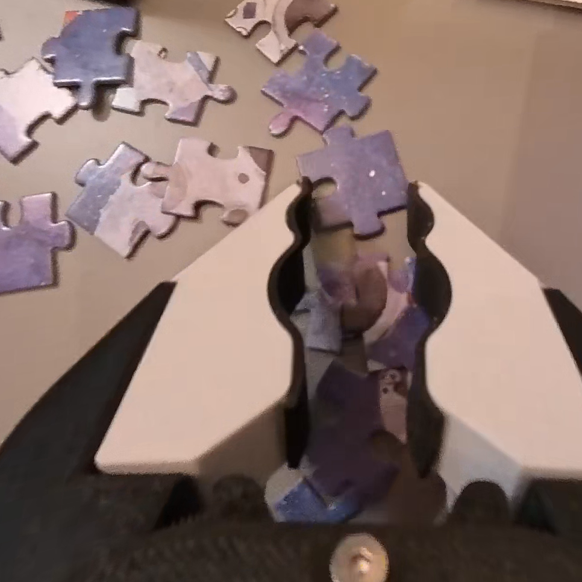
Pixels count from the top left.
(1) Which one is farther, camera-wise: the surface at [159, 200] or the surface at [521, 359]?
Solution: The surface at [159, 200]
(2) Say how far the surface at [320, 197] is from the surface at [548, 396]. [centimetres]
Solution: About 10.1 centimeters
(3) What's the depth of the surface at [548, 396] in this frame, in centimetres?
Solution: About 7.0 centimeters
(4) Between the surface at [495, 220] and the surface at [520, 404], what's the distance, in centimetres?
Solution: About 8.9 centimeters
(5) From the camera, how far is the surface at [320, 197], in centimetres?
Solution: About 15.5 centimeters
(6) How far is the surface at [520, 404] from me, looking through this camera, in centimetres?
Solution: About 6.9 centimeters
(7) Tell me the distance from the viewpoint to the surface at [495, 220]. [centimetres]
Solution: About 14.3 centimeters
